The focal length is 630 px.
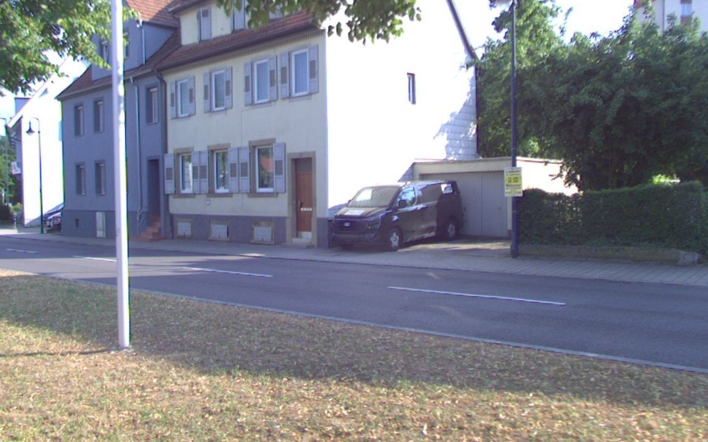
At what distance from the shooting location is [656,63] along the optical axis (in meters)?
14.6

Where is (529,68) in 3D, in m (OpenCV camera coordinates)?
(4.43, -3.79, 16.22)

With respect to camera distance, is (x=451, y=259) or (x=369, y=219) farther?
(x=369, y=219)

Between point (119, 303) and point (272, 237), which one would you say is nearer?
point (119, 303)

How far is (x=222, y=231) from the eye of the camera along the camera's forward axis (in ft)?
76.4

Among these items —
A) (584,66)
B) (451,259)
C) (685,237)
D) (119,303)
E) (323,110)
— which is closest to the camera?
(119,303)

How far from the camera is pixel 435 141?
939 inches

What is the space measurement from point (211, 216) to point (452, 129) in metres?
9.91

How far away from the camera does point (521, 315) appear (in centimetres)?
833

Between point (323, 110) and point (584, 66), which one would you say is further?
point (323, 110)

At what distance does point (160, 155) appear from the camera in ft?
84.7

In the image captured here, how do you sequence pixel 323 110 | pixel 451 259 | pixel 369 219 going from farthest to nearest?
pixel 323 110, pixel 369 219, pixel 451 259

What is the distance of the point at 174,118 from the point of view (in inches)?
993

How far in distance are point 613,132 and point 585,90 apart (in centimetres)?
152

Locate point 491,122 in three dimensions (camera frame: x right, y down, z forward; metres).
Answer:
(5.61, -3.97, 26.29)

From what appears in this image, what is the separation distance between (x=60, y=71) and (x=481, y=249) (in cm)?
1259

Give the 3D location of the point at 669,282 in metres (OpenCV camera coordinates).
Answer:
(5.67, 1.08, 11.82)

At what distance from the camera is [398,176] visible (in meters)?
22.2

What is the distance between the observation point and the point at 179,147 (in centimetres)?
2509

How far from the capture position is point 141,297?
356 inches

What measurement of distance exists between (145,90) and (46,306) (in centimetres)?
1983

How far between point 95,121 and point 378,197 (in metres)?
17.1

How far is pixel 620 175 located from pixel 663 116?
222 centimetres
